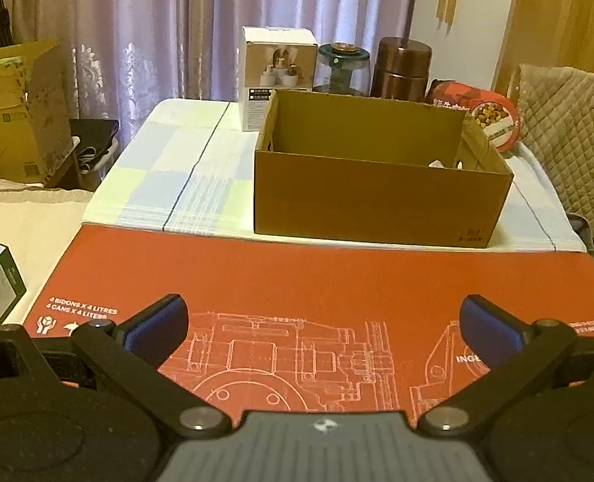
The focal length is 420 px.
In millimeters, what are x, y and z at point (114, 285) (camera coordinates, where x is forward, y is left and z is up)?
(472, 219, -57)

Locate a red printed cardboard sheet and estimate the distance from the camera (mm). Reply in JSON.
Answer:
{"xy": [336, 278], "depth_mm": 513}

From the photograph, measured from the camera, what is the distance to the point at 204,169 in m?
0.68

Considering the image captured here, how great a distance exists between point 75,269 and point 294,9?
54.06 inches

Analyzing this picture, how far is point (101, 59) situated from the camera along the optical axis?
156.3cm

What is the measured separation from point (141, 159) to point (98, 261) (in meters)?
0.25

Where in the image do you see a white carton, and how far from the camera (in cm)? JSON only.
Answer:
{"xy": [277, 76], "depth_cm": 72.3}

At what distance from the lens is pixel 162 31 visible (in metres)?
1.50

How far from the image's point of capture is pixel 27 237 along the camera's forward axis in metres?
0.88

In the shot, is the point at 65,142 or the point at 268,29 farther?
the point at 65,142

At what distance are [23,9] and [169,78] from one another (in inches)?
32.32

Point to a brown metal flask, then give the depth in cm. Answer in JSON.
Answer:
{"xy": [402, 67], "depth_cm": 73.2}

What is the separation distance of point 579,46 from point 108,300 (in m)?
1.08

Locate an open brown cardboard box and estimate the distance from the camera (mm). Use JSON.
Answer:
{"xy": [381, 199], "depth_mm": 516}

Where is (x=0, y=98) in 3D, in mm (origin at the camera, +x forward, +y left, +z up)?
(950, 878, 385)

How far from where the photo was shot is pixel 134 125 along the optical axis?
1.76 meters

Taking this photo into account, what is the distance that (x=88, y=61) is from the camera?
155.9 cm

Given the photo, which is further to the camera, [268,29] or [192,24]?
[192,24]

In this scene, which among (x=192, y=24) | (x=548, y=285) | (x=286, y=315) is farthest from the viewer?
(x=192, y=24)

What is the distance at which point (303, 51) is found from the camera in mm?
700

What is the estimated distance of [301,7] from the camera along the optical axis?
1444 millimetres

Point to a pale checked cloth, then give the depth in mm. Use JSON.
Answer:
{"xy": [167, 171], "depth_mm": 663}

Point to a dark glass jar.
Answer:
[343,67]
